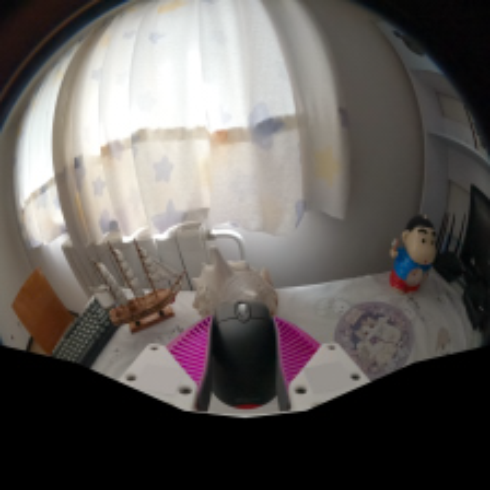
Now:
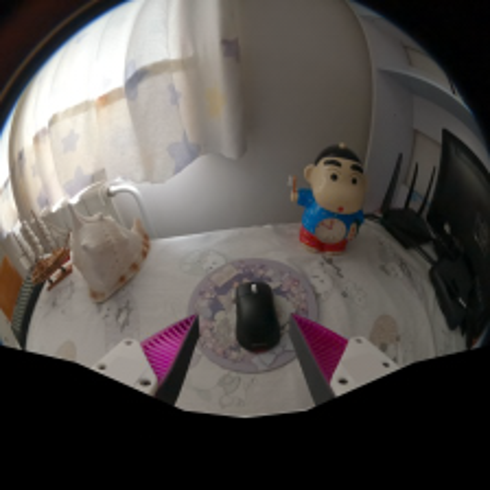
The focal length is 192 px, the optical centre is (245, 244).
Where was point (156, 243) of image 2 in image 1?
[282, 292]
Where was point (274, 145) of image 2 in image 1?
[362, 206]
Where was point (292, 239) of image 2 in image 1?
[386, 285]
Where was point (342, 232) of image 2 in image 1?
[420, 277]
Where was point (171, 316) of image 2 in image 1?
hidden
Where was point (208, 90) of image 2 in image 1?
[319, 153]
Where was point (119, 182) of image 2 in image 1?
[225, 227]
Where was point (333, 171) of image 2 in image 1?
[423, 237]
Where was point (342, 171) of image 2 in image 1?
[427, 236]
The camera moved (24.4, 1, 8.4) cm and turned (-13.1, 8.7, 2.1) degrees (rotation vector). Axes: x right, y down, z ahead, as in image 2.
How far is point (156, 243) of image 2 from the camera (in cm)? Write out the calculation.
Match in image 1: (282, 292)
Lens distortion: too large to triangulate
Depth by eye ≈ 43.4 cm
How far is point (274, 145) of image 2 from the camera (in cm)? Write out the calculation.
Match in image 1: (362, 206)
Lens distortion: too large to triangulate
Depth by eye ≈ 52.9 cm
